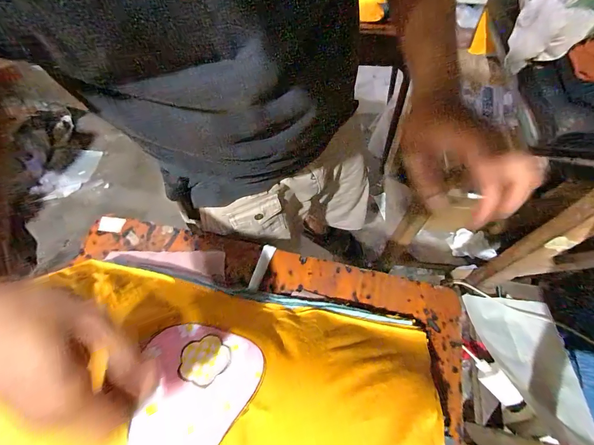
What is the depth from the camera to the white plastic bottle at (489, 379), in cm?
45.7
